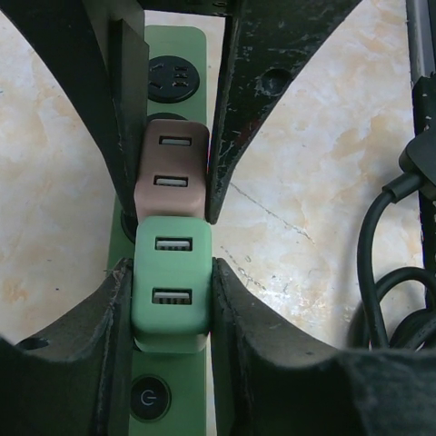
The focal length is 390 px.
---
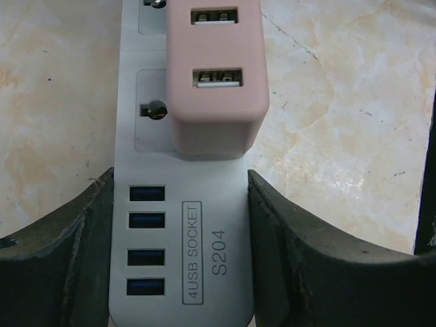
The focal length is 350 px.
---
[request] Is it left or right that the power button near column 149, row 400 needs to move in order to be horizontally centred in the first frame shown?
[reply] right
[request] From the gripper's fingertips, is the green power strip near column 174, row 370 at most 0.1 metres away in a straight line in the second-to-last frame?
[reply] yes
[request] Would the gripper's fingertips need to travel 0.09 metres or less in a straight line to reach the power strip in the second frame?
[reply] yes
